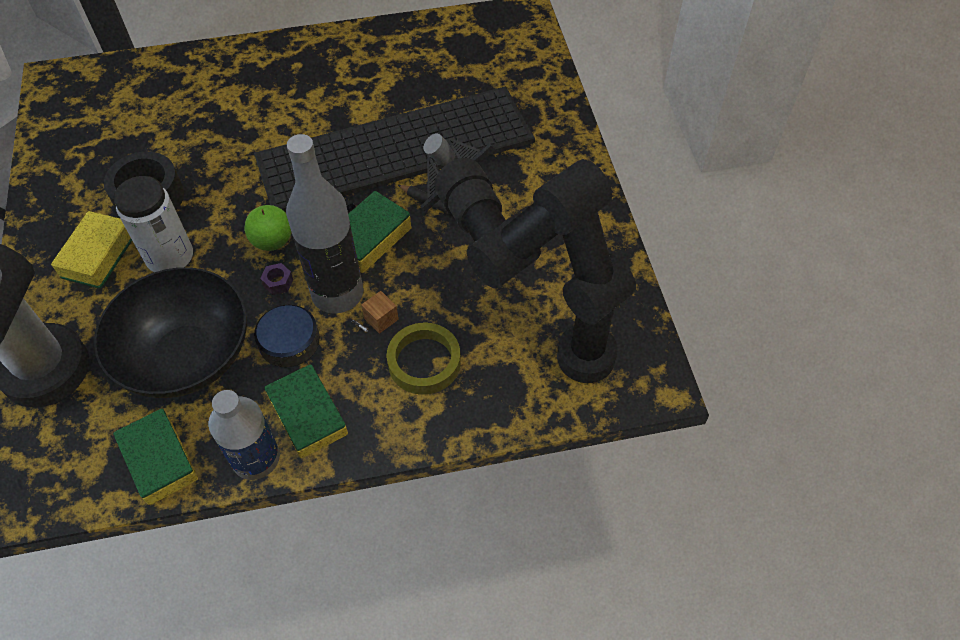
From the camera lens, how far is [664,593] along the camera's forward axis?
166.8 centimetres

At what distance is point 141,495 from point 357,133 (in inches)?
25.93

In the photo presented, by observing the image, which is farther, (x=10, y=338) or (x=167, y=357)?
(x=167, y=357)

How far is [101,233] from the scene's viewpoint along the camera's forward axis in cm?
127.3

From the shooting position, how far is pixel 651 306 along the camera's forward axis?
4.070 feet

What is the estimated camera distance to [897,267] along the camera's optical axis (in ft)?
6.836

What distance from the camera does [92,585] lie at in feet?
5.519

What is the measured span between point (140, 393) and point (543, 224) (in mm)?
556

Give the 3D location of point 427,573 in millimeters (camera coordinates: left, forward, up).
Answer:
(102, 1691, -494)

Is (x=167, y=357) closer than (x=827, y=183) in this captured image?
Yes

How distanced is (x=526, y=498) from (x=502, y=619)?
24.6cm

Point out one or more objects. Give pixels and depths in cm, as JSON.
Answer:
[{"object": "bowl", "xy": [171, 332], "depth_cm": 121.6}, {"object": "sponge", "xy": [155, 456], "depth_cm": 108.5}]

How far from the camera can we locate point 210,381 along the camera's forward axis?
1121 millimetres

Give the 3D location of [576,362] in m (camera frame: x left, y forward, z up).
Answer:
(-0.128, 1.151, -0.056)

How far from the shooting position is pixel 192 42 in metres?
1.554

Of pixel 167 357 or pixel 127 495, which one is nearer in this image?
pixel 127 495

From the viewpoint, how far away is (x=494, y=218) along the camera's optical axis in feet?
3.416

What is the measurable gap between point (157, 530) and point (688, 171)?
152.7 centimetres
